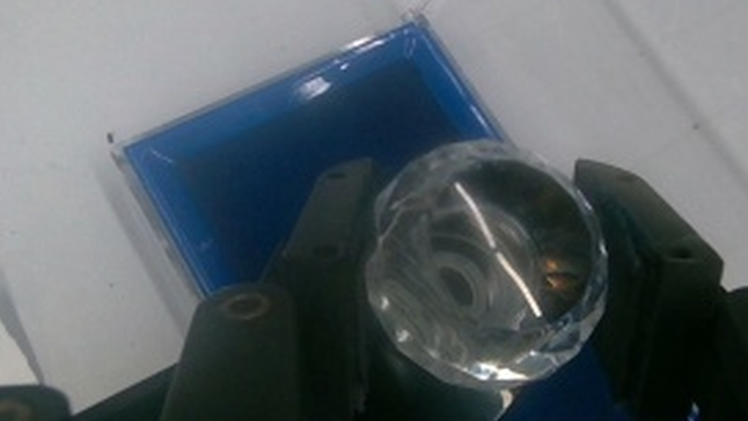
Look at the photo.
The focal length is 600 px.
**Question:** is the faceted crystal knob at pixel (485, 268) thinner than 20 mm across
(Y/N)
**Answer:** N.

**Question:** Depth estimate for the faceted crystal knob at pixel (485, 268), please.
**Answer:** It's about 89 mm away.

